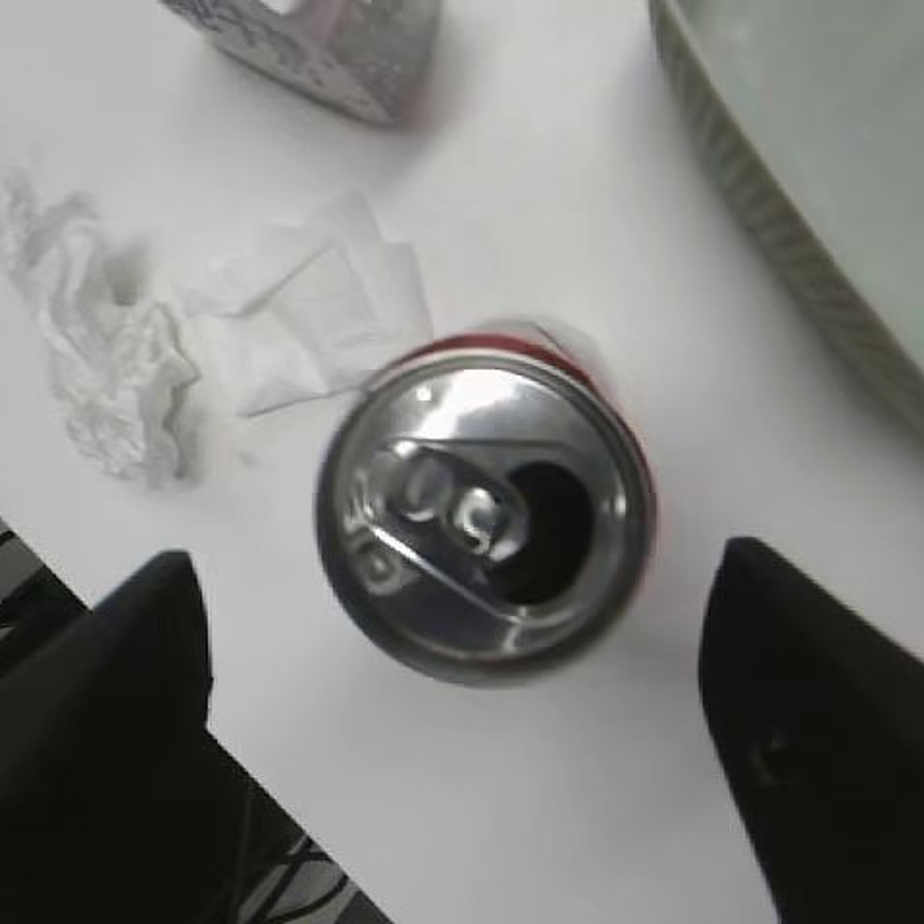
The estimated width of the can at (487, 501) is 5.3 centimetres.
